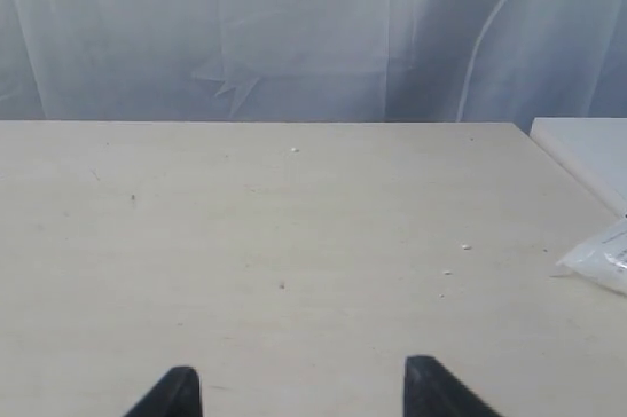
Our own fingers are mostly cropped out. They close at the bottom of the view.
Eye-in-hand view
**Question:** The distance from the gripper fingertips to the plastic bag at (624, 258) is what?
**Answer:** ~0.340 m

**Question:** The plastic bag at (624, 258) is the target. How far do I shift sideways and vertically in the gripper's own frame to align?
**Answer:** right 0.219 m / down 0.065 m

